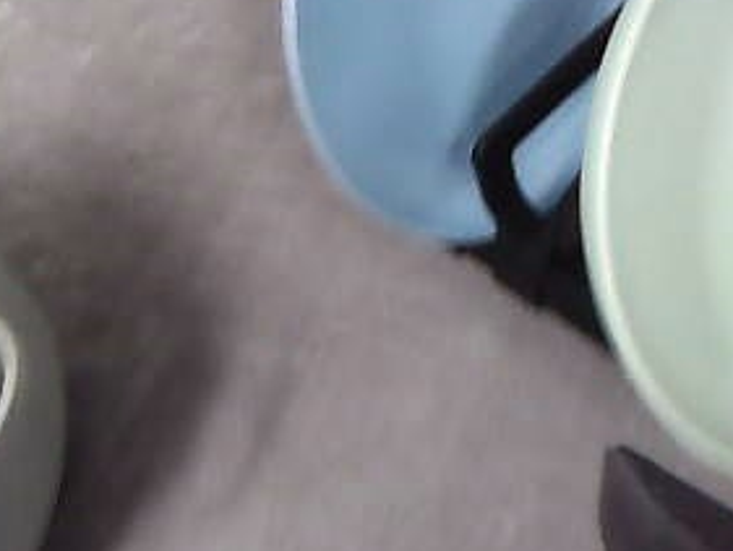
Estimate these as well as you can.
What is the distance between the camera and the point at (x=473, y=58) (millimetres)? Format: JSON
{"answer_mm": 474}
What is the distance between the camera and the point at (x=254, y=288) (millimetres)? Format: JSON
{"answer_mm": 523}
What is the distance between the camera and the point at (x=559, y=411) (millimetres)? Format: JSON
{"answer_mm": 461}
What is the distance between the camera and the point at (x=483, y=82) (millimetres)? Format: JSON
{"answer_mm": 480}
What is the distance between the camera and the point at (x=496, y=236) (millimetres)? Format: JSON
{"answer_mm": 477}
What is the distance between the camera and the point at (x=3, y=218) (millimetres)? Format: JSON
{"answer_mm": 581}
